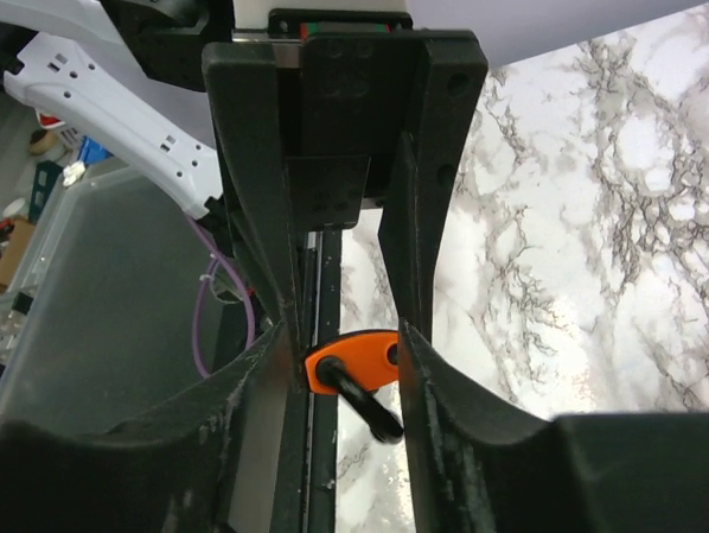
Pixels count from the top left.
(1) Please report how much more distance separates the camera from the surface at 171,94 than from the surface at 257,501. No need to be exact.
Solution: 25 in.
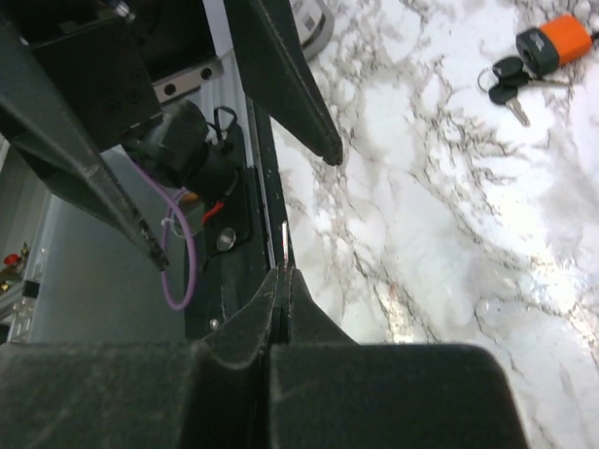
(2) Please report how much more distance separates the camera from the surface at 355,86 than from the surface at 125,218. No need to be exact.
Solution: 13 in.
